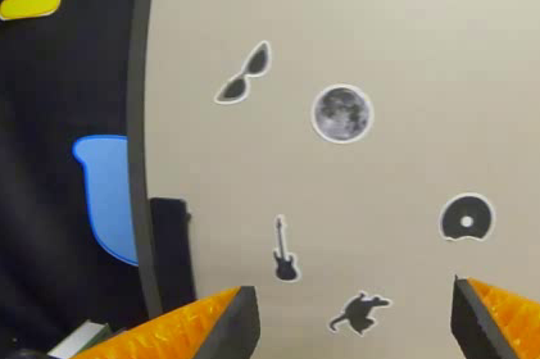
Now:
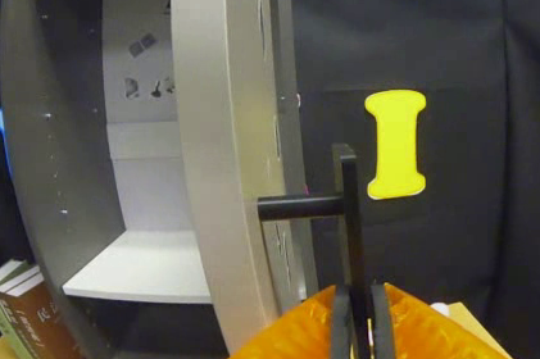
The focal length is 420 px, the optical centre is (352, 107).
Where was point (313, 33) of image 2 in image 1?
hidden
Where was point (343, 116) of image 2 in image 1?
hidden
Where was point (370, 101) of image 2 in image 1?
hidden
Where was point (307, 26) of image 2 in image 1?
hidden
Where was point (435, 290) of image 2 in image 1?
out of view
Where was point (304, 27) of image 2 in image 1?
hidden
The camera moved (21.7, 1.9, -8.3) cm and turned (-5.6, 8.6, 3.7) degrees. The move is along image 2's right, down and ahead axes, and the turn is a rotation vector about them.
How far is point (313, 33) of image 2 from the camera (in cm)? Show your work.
Same point in image 1: hidden, so can't triangulate
Depth ≈ 105.1 cm
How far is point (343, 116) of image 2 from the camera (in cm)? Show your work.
Same point in image 1: hidden, so can't triangulate
Depth ≈ 106.3 cm
